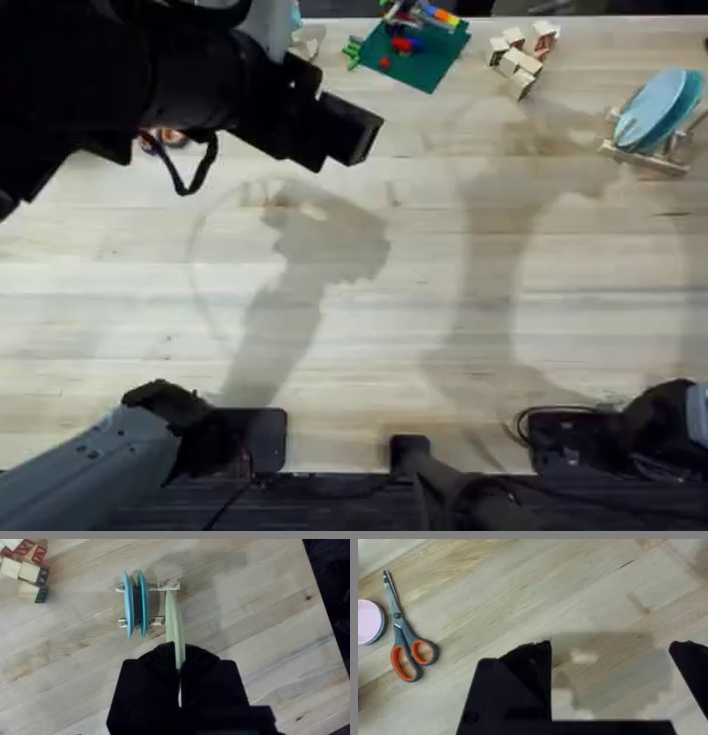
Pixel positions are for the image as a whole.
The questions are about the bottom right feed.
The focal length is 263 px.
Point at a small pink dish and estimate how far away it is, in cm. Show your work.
Location: (362, 622)
Edges: (362, 599), (362, 645)
Apparent size = 645 - 599 = 46 px
Real size ≈ 8.1 cm
Distance = focal length * real size / apparent size = 263 * 8.1 / 46 = 46.3 cm
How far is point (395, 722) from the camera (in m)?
0.445
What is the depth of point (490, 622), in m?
0.451
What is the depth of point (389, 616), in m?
0.473
